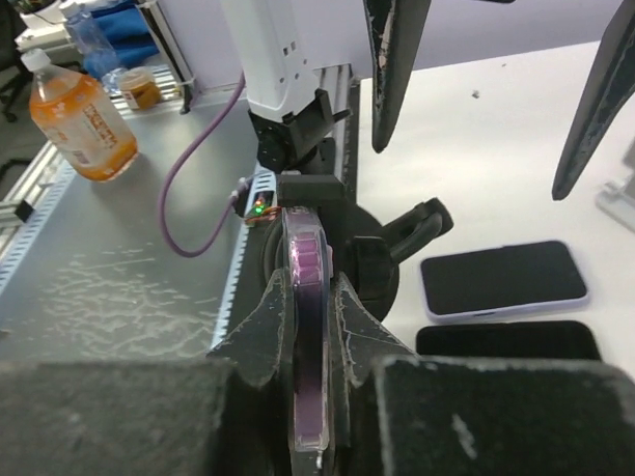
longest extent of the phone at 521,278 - 15 cm
